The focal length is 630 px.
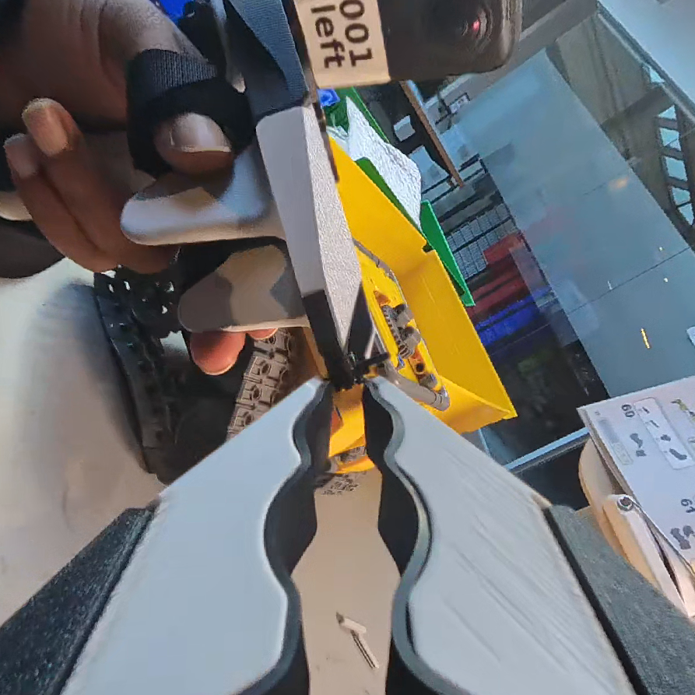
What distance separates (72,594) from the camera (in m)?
0.076

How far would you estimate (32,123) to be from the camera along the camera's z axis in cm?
20.2

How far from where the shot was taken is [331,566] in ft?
1.220

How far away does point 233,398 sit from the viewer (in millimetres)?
282

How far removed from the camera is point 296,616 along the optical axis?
0.073 meters

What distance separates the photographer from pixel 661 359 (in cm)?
424.7

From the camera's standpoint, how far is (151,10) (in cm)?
22.1

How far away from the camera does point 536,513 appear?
0.091 metres

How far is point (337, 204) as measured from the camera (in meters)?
0.168
